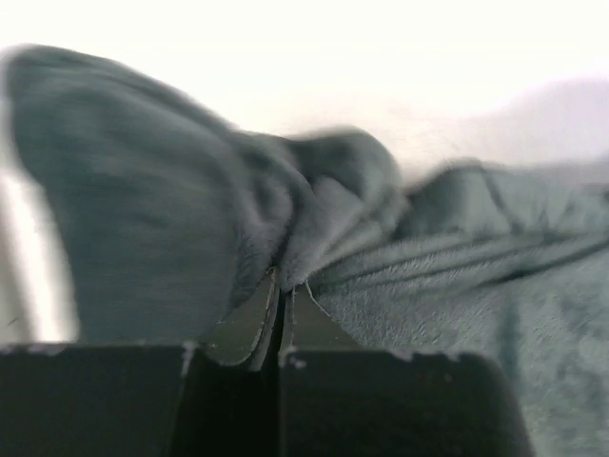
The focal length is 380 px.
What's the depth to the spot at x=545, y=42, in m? Measured from the camera, the spot at x=545, y=42 is 0.360 m away.
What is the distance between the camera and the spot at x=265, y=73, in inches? The spot at x=265, y=73 is at a depth of 11.4 in.
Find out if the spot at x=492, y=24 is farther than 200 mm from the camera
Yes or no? yes
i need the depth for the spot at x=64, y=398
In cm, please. From the lens, the spot at x=64, y=398 is about 3.0 cm away.
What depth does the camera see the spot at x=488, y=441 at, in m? The spot at x=488, y=441 sits 0.028 m from the camera.
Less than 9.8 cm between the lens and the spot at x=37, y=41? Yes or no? no
